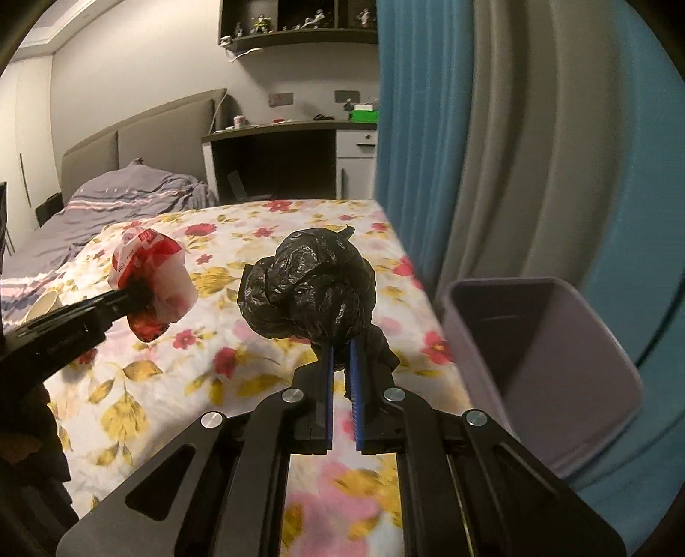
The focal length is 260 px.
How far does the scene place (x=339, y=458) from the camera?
167 millimetres

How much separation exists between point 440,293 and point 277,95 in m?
1.686

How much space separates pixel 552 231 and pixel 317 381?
38.8cm

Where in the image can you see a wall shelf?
[300,34]

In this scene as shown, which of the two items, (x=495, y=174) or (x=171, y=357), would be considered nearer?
(x=171, y=357)

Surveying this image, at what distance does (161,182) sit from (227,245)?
133.0cm

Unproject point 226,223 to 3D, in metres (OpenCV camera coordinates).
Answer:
(-0.239, -0.119, 0.509)

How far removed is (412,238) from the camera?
799mm

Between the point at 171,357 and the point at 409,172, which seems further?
the point at 409,172

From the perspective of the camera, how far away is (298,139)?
4.422ft

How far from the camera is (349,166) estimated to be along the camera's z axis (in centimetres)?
127.7

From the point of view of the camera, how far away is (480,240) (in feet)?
1.398

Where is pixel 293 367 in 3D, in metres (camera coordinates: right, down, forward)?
(-0.045, 0.081, 0.237)

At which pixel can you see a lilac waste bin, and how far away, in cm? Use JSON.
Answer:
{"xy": [547, 368], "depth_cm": 30.4}

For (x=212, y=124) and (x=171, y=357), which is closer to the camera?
(x=171, y=357)

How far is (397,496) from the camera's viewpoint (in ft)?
0.460

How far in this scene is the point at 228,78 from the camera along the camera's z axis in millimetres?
1314

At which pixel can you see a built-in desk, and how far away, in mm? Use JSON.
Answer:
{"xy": [282, 128], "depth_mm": 1150}

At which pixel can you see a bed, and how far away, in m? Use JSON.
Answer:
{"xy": [128, 197], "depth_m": 1.151}

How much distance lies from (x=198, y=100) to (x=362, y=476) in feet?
6.613

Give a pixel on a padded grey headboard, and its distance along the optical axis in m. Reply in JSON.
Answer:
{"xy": [141, 137], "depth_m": 1.256}

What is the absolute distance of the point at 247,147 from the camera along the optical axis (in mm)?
1423
